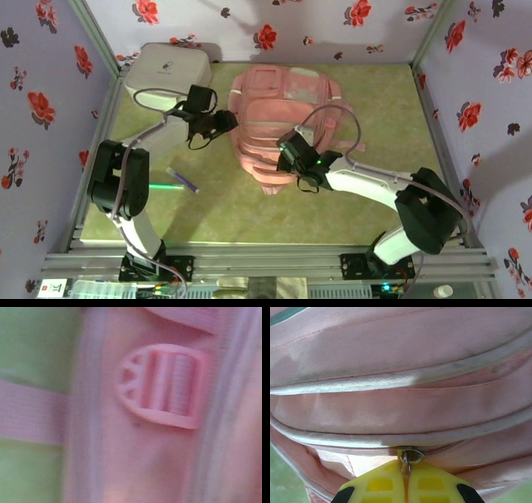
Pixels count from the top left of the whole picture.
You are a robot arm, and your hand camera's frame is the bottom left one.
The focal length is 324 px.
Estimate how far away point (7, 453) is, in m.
0.149
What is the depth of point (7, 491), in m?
0.150
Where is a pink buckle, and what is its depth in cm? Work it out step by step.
Location: (161, 387)
Edges: (154, 422), (168, 344)
Apparent size = √((168 - 154)² + (422 - 344)²) = 79 px
Physical size ≈ 3.5 cm
Distance from the camera = focal length · physical size / apparent size = 324 · 3.5 / 79 = 14.4 cm
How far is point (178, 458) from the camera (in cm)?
15.1
